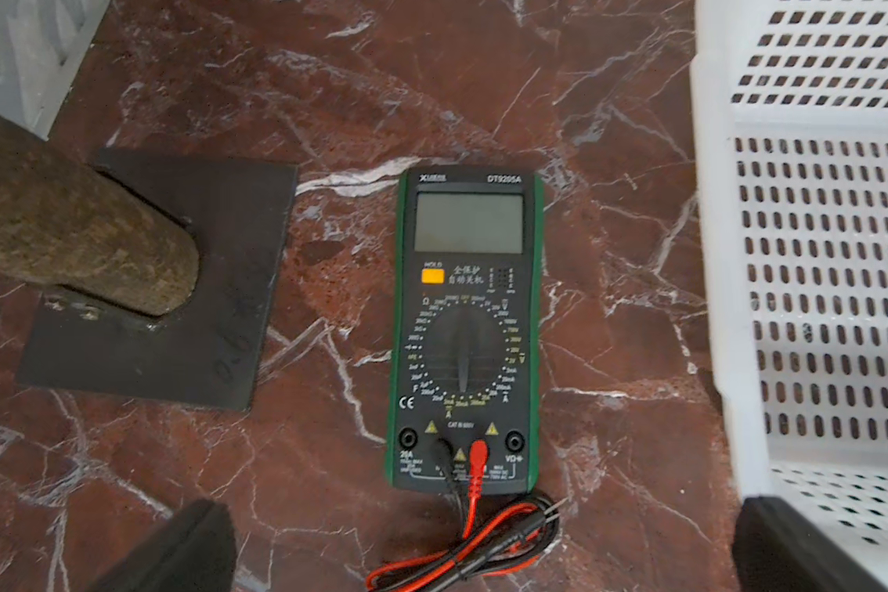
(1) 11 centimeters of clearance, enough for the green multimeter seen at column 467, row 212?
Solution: Yes.
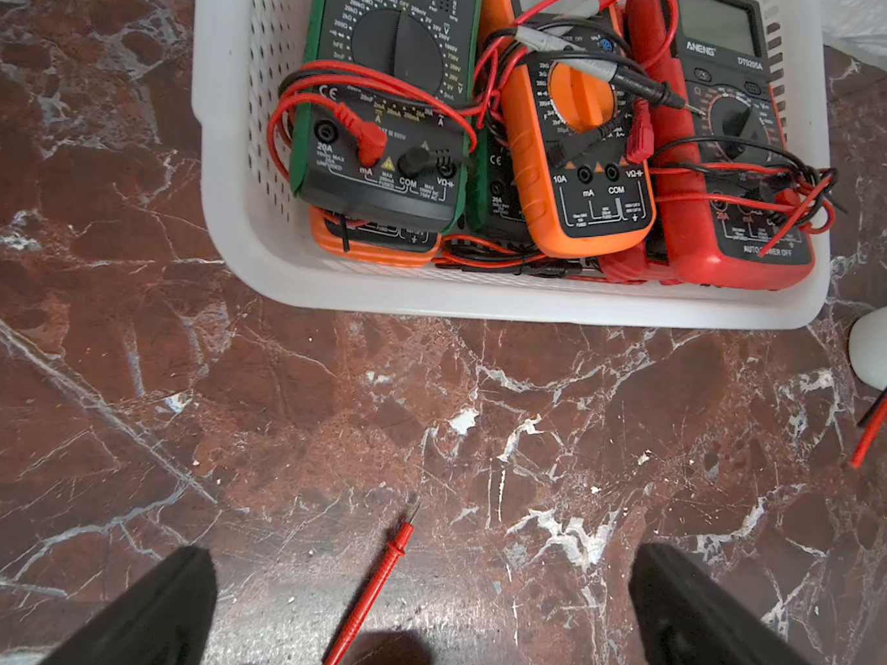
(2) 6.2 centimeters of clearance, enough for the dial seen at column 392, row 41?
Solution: Yes.
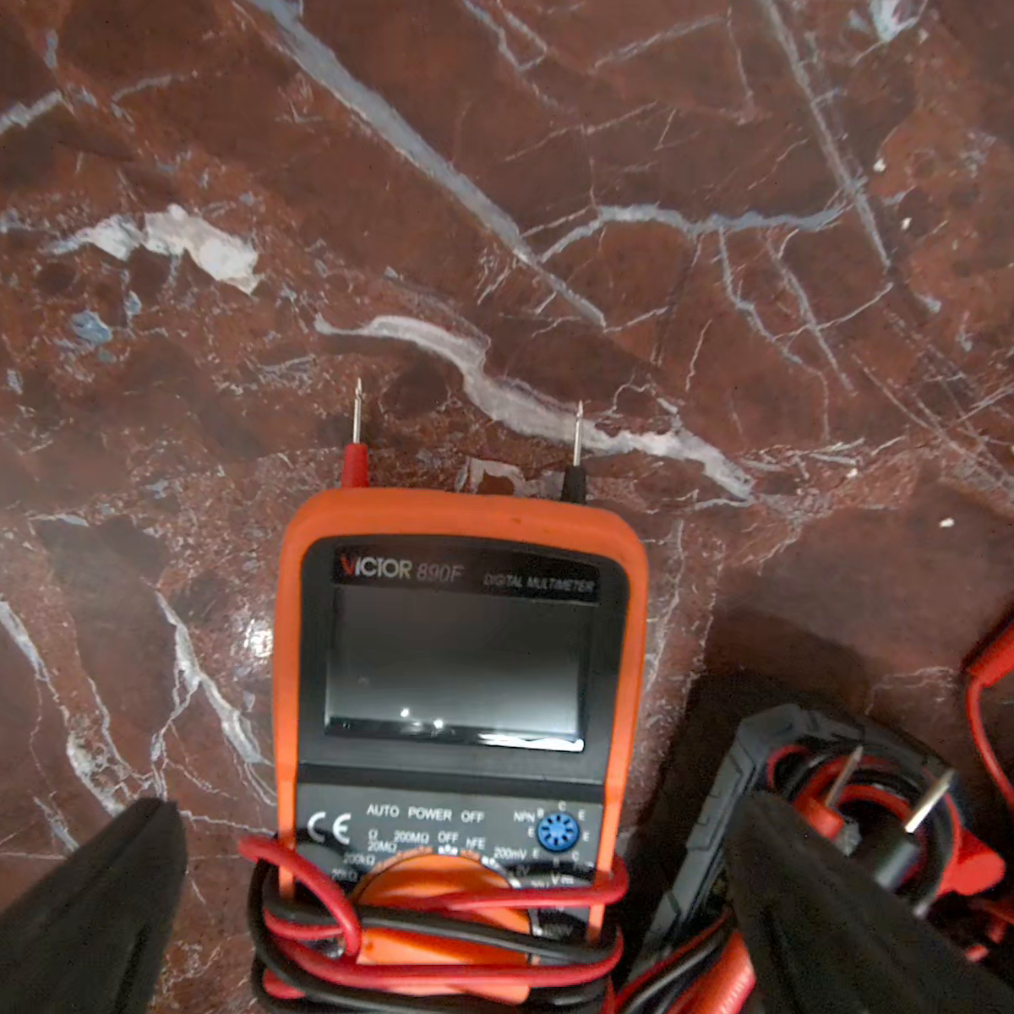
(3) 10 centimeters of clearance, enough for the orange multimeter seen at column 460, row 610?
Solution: Yes.
